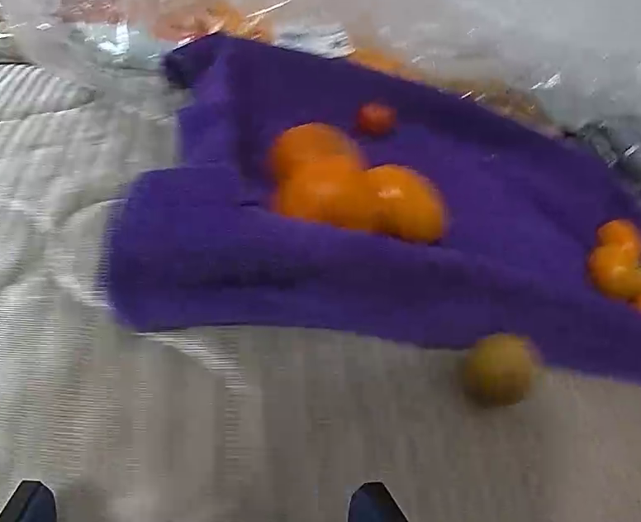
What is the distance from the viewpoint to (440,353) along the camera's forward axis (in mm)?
193

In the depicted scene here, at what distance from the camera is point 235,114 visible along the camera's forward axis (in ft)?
0.71

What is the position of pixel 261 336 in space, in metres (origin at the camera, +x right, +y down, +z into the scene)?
(-0.020, 0.025, 0.170)

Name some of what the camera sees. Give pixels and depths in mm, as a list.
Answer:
- towel (501,246): 268 mm

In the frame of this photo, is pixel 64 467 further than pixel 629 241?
No

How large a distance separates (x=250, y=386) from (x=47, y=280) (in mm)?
81

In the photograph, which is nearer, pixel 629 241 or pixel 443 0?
pixel 629 241

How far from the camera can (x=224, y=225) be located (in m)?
0.15

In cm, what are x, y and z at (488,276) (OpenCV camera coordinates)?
(6.2, 0.4, 18.1)

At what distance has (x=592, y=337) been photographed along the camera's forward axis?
0.21m

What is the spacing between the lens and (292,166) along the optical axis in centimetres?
21.6

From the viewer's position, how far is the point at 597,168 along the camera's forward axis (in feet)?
1.26

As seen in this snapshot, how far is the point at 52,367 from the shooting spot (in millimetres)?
135

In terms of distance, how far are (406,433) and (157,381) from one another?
0.271 ft

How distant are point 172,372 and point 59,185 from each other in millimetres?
111

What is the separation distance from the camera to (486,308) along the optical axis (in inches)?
7.35

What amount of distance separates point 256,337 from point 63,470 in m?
0.08

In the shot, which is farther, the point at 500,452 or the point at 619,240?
the point at 619,240
